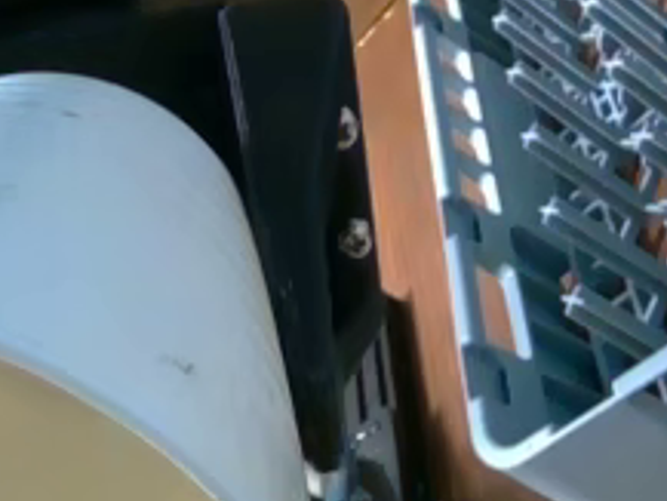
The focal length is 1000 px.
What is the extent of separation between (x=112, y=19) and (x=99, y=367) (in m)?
0.11

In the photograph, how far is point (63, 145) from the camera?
105mm

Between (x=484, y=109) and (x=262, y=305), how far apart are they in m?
0.49

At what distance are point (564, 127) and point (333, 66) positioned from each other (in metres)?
0.46

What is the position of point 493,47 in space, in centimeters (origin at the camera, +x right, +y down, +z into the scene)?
(10.2, -13.0, 63.4)

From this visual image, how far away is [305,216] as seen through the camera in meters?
0.14

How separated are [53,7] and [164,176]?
0.08 metres

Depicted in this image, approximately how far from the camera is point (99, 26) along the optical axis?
165mm

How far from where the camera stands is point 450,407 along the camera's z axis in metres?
0.60

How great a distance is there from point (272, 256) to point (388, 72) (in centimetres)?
74.5

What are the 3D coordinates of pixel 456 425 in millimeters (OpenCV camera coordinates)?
(70, 100, 585)

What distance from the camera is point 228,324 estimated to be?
94mm

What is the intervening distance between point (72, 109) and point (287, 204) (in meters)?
0.03

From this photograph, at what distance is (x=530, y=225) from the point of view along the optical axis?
0.52 meters

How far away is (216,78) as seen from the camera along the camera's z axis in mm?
169

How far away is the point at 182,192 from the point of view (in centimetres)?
11.6

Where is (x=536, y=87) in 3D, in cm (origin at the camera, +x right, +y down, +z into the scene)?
(11.0, -9.0, 54.4)

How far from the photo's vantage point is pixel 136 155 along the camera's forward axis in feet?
0.38
